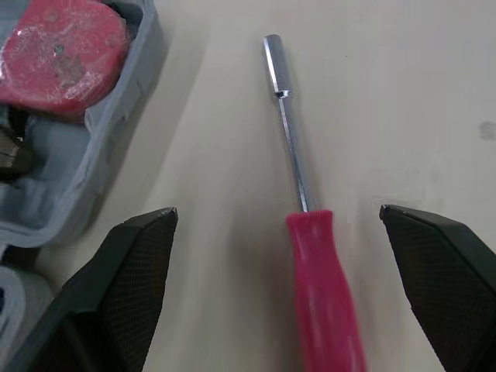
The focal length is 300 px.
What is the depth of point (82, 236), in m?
0.132
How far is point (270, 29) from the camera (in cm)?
16.1
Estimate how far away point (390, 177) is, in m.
0.132
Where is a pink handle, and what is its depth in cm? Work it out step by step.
Position in the image: (331, 342)
Endpoints: (296, 297), (349, 289)
Span in the image = √((349 - 296)² + (297 - 289)²) = 54 px
Real span ≈ 1.9 cm
Depth = focal length × real span / span in the image = 300 × 1.9 / 54 = 10.6 cm
